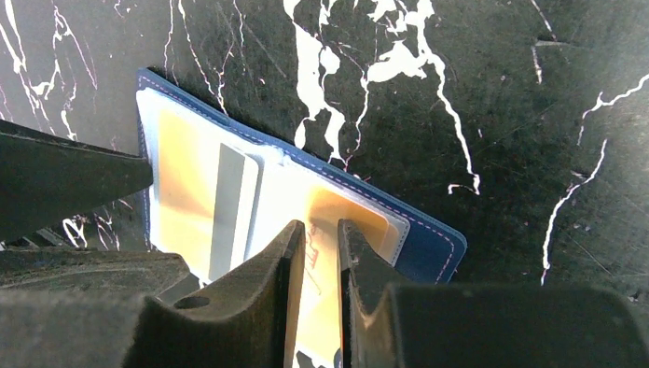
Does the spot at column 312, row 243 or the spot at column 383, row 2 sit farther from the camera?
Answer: spot at column 312, row 243
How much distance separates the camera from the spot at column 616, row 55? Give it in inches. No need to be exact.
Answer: 4
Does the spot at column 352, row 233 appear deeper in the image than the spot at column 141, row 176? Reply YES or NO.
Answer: NO
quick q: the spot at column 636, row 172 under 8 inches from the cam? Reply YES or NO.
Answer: YES
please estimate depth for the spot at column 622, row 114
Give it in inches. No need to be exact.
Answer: 4
